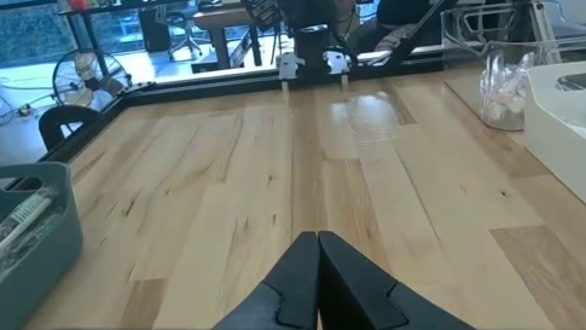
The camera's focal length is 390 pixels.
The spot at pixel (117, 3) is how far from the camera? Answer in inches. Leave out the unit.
159.2
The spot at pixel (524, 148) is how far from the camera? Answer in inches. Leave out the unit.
17.1
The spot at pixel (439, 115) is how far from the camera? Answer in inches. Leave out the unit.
21.3
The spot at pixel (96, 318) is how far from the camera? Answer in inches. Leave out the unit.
11.3
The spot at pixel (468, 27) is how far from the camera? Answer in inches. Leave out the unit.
26.2
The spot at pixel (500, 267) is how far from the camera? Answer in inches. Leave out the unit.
11.3
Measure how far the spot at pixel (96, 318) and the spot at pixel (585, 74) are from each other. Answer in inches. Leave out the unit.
20.5
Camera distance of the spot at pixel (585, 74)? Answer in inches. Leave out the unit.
16.4
